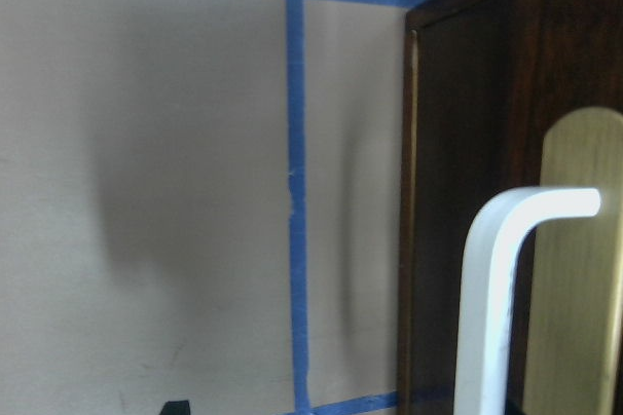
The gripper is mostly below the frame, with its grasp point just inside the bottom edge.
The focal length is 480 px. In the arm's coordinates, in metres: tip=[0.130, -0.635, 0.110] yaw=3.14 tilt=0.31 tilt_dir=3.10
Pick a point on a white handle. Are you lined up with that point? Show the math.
White handle: pixel (501, 226)
Where the gripper would land: (259, 316)
Error right in the picture ≈ 0.038 m
Error up in the picture ≈ 0.063 m
Picture right, in the arm's axes = (cos(yaw), sin(yaw)) = (cos(3.14), sin(3.14)) = (-1.000, 0.002)
Picture up, in the arm's axes = (-sin(yaw), cos(yaw)) = (-0.002, -1.000)
Move = error right * picture right + error up * picture up = 0.038 * (-1.000, 0.002) + 0.063 * (-0.002, -1.000) = (-0.038, -0.063) m
Goal = tip + move = (0.130, -0.635) + (-0.038, -0.063) = (0.092, -0.698) m
Length of the move = sqrt((-0.038)^2 + (-0.063)^2) = 0.074 m
Lined up (within 0.02 m)? 0.074 >= 0.02, so no
